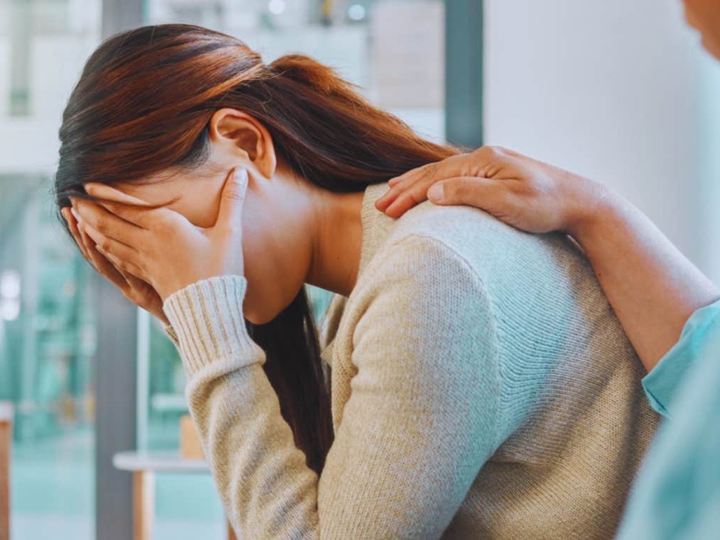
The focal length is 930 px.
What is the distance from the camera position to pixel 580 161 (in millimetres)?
2789

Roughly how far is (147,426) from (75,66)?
51.5 inches

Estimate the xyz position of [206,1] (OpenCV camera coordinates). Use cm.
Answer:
(-54, -95, 330)

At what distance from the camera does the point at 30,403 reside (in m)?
3.33

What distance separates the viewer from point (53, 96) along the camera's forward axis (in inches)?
133

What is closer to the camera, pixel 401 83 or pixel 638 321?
pixel 638 321

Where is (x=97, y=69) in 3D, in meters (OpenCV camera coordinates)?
(-0.29, -0.22, 1.04)

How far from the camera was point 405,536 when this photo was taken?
755 mm

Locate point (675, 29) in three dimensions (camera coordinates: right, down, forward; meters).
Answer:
(0.94, -0.71, 2.76)

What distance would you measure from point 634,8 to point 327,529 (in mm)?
2376

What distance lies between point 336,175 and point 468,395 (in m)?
0.42

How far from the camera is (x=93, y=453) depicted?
10.4ft

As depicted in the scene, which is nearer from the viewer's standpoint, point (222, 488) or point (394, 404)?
point (394, 404)

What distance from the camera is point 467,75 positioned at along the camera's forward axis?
304 centimetres

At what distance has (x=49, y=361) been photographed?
329 centimetres

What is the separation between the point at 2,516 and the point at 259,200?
1.55 metres

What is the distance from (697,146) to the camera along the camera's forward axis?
8.96ft

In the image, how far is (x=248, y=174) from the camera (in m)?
1.06

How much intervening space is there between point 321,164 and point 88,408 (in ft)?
7.83

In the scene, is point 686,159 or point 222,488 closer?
point 222,488

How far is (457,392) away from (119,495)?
2.58 m

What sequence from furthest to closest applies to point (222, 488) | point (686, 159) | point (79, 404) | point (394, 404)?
point (79, 404) > point (686, 159) > point (222, 488) > point (394, 404)

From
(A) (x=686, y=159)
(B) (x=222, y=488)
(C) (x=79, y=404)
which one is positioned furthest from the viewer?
(C) (x=79, y=404)
